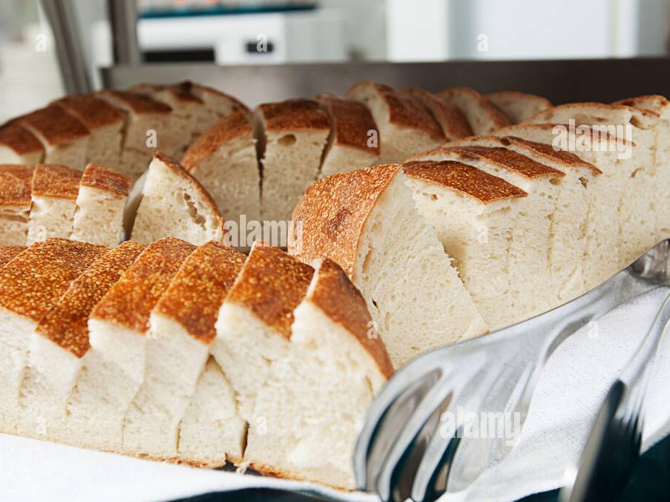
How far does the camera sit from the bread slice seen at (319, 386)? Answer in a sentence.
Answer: From the viewpoint of this photo, the bread slice seen at (319, 386) is 57.5 cm away.
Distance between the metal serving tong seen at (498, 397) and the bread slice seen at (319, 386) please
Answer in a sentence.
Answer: distance from the metal serving tong seen at (498, 397) to the bread slice seen at (319, 386) is roughly 8.1 cm
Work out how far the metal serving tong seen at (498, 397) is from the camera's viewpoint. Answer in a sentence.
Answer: The distance between the lens and the metal serving tong seen at (498, 397) is 57.2 cm.
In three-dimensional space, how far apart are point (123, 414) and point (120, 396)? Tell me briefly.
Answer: The distance of point (123, 414) from point (120, 396) is about 1.0 cm.
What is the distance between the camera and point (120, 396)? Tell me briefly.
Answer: The range from the camera to point (120, 396) is 60.4 cm.
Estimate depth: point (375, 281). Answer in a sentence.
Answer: From the look of it, point (375, 281) is 65.5 cm from the camera.
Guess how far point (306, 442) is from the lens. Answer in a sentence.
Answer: Relative to the camera, point (306, 442) sits at a depth of 58.4 cm.
